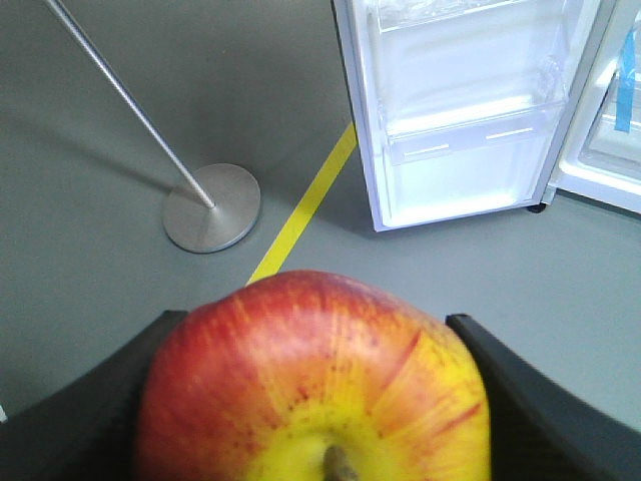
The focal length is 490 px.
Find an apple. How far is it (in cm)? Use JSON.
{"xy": [310, 376], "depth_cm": 8.6}
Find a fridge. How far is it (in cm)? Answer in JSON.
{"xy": [493, 105], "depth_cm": 83.7}
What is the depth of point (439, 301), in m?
1.130
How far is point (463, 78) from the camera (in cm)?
78.3
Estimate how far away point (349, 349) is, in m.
0.089
